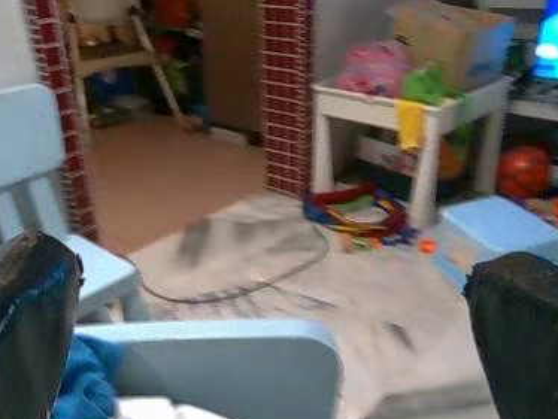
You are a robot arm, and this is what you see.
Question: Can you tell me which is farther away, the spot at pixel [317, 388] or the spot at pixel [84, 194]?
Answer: The spot at pixel [84, 194] is the more distant one.

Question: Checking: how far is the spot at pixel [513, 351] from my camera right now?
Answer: I'd say 0.088 meters.

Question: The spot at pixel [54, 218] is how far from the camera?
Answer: Roughly 1.321 meters.

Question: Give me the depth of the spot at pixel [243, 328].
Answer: About 0.458 meters from the camera.

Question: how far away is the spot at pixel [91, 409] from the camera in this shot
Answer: Approximately 0.355 meters.

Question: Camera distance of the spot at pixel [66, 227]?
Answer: It's 1.359 meters away.

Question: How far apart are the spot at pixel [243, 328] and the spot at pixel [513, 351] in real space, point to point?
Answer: My estimate is 0.382 meters.

